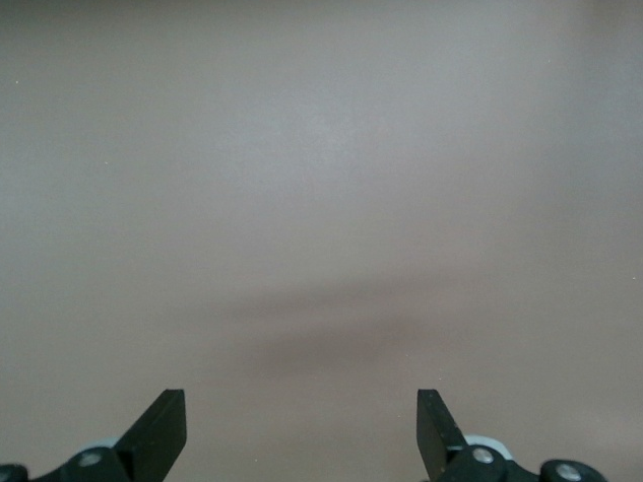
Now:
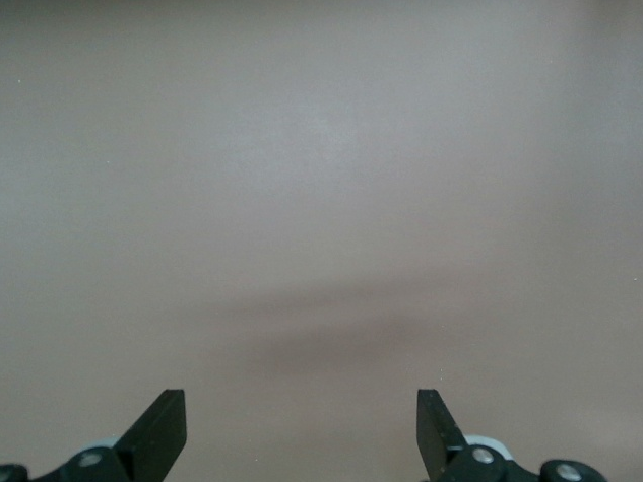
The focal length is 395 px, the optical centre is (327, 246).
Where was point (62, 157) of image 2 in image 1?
[61, 158]
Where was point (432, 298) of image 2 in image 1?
[431, 298]
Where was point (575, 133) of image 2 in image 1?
[573, 132]
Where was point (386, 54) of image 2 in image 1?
[384, 54]
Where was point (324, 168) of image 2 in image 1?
[322, 169]
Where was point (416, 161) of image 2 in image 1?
[415, 161]
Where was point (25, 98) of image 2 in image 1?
[24, 100]
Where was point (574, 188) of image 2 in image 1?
[572, 187]
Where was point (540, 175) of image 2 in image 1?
[539, 174]
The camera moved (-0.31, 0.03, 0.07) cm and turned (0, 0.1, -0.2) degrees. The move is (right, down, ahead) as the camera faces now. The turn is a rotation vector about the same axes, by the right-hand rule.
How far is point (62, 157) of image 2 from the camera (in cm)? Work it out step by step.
In image 1: (61, 158)
Lens distortion: small
With the camera's turn undone = (61, 158) rotated by (0, -0.1, 0.2) degrees = (60, 157)
Disparity in x = 60 - 62 = -2 px, too small to triangulate
Depth by eye ~ 59.5 cm
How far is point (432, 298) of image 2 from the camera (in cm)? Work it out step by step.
In image 1: (431, 298)
Lens distortion: small
With the camera's turn undone = (431, 298) rotated by (0, -0.1, 0.2) degrees = (430, 298)
Disparity in x = 430 - 432 = -2 px, too small to triangulate
Depth by eye ~ 62.7 cm
